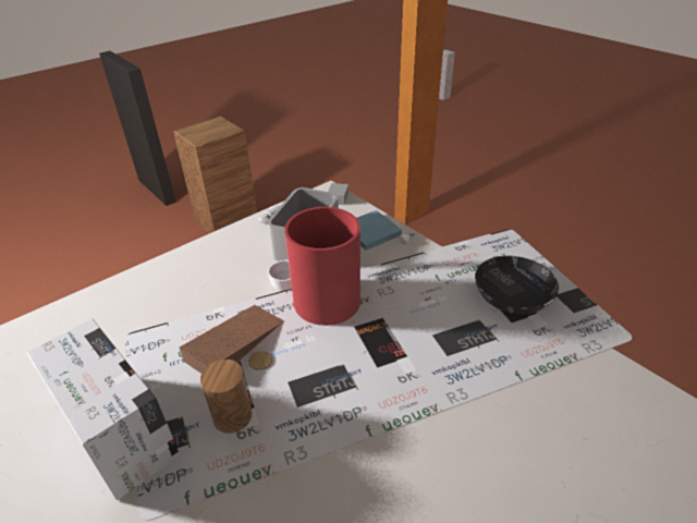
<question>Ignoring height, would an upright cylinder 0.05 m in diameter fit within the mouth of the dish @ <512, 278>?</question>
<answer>Yes</answer>
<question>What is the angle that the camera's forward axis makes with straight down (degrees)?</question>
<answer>51</answer>
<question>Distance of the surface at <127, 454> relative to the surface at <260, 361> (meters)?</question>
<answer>0.17</answer>
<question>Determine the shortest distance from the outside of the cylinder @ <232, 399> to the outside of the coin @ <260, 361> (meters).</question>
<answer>0.04</answer>
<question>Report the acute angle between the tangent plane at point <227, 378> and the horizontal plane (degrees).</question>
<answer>0</answer>
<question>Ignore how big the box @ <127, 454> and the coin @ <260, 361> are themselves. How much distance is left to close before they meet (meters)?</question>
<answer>0.11</answer>
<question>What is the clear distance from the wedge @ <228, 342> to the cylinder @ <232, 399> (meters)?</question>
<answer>0.03</answer>
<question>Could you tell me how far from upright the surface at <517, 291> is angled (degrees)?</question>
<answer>90</answer>
